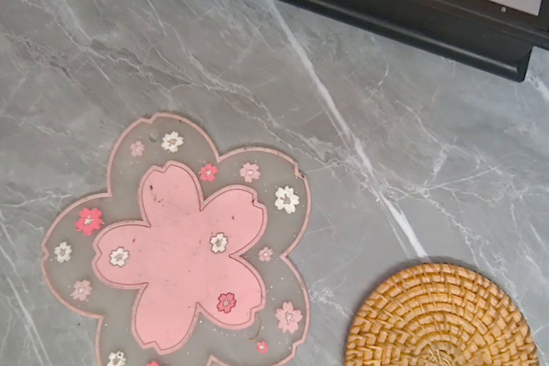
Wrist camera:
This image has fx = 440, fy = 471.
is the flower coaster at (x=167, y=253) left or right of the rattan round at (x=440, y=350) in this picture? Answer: left
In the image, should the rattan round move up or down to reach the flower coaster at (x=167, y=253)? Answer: up
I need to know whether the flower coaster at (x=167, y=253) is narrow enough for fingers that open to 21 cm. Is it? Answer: yes
